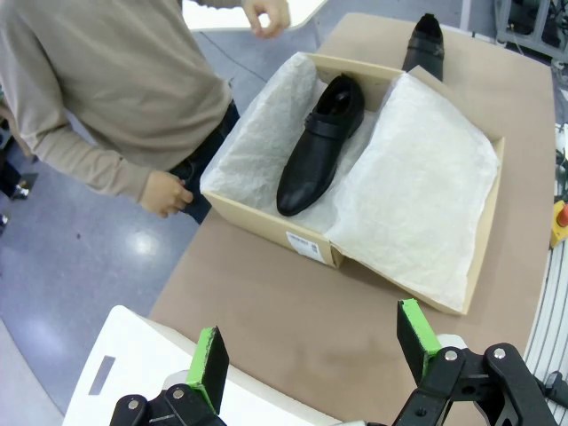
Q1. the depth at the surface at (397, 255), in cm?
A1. Close to 40.9 centimetres.

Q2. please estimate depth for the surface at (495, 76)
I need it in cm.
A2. Close to 58.8 centimetres.

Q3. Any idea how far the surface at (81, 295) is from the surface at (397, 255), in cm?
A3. Best guess: 203.0 centimetres.

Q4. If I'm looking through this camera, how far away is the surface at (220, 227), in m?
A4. About 0.578 metres from the camera.

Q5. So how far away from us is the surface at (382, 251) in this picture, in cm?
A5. The camera is 40.3 centimetres from the surface at (382, 251).

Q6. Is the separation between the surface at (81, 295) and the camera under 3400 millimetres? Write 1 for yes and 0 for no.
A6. 1

